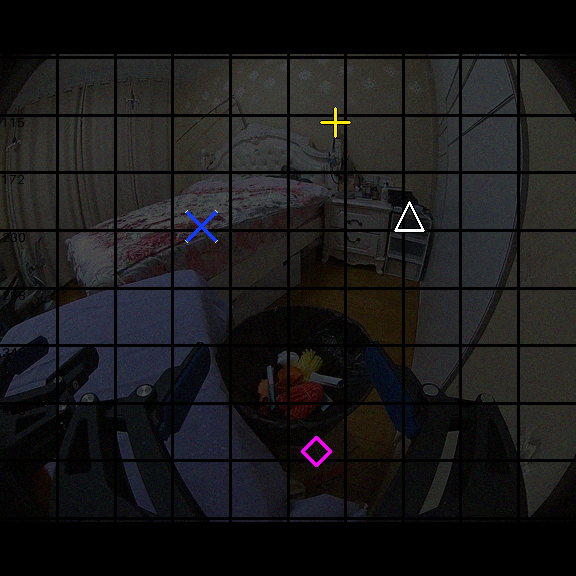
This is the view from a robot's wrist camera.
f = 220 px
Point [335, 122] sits 1.628 m from the camera.
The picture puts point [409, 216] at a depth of 1.400 m.
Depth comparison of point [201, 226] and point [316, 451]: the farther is point [201, 226].
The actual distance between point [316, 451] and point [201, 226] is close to 0.873 m.
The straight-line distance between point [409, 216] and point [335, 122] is 1.140 m.
